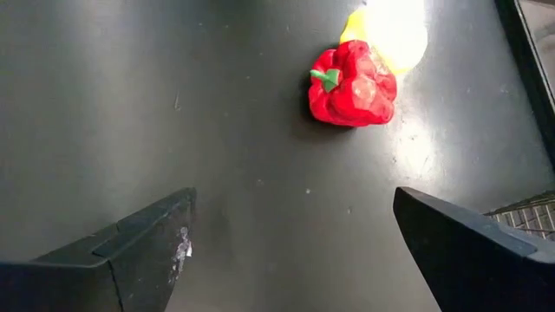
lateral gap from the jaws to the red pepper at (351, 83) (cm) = right 4.4
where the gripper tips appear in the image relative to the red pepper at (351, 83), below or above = below
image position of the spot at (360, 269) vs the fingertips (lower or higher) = lower
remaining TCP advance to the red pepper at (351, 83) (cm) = 12.7
